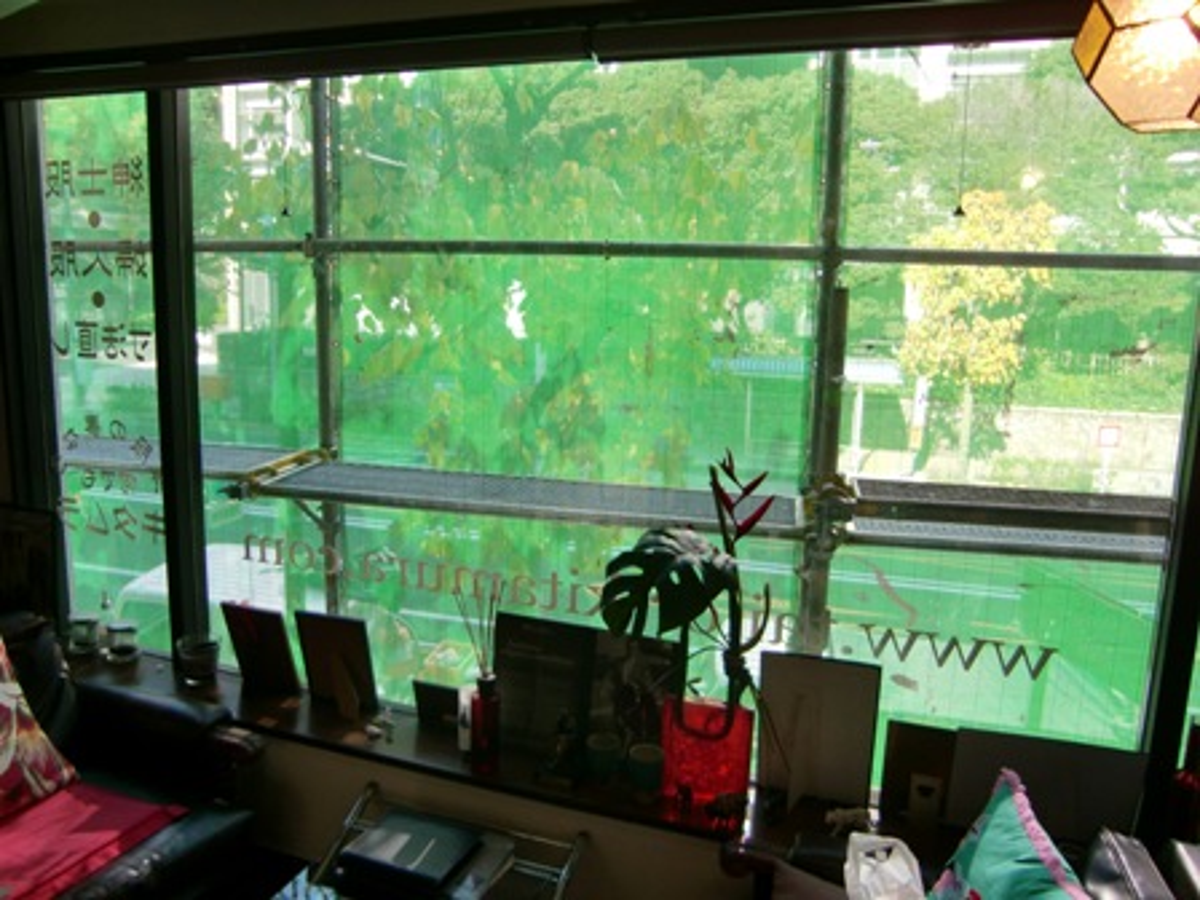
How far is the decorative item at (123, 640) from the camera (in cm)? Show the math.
Endpoints: (121, 622), (121, 664)
True size ≈ 10.8 cm
Size in the image = 664 - 622 = 42 px
Focal length ≈ 970 px
Distance from the camera = focal length · true size / size in the image = 970 · 10.8 / 42 = 249.4 cm
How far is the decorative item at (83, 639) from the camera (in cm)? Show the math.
Endpoints: (83, 617), (83, 656)
True size ≈ 10.3 cm
Size in the image = 656 - 617 = 39 px
Distance from the camera = focal length · true size / size in the image = 970 · 10.3 / 39 = 256.2 cm
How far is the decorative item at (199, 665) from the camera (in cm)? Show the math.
Endpoints: (196, 636), (196, 688)
True size ≈ 12.7 cm
Size in the image = 688 - 636 = 52 px
Distance from the camera = focal length · true size / size in the image = 970 · 12.7 / 52 = 236.9 cm
